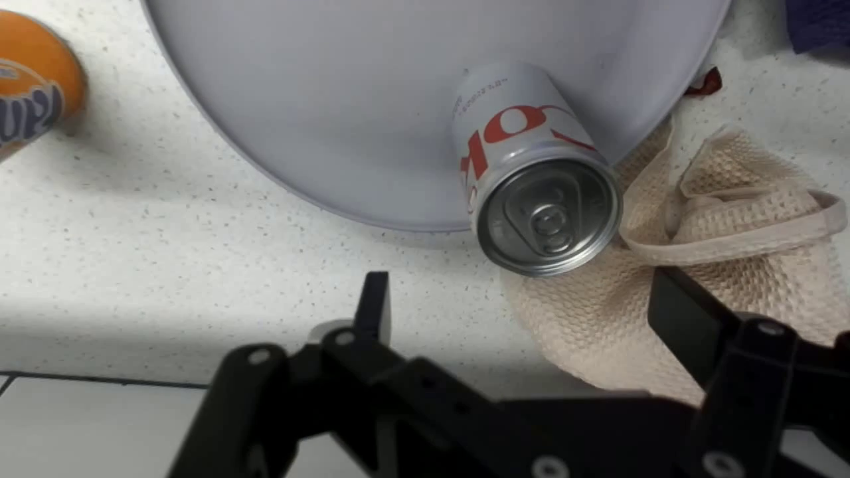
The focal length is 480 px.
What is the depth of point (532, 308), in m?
0.310
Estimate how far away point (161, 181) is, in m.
0.287
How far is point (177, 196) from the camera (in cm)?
29.2
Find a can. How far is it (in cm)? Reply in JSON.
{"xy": [544, 198], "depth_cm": 17.5}
